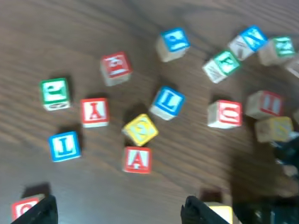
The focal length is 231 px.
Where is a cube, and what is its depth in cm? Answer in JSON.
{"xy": [137, 159], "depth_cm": 27.3}
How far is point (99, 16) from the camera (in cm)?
32.9
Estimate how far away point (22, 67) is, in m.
0.305
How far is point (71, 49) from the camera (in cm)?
31.6
